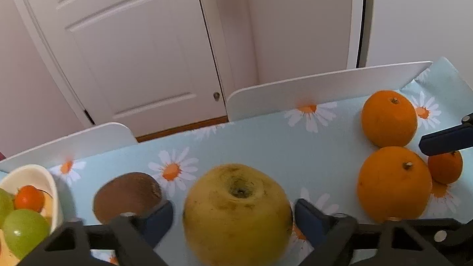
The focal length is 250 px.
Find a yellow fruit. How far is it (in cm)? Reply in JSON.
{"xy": [237, 213], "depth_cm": 12.3}
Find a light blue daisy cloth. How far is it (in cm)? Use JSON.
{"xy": [313, 149], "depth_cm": 22.1}
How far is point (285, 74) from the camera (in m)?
0.68
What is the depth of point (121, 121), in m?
1.30
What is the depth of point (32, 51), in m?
0.81
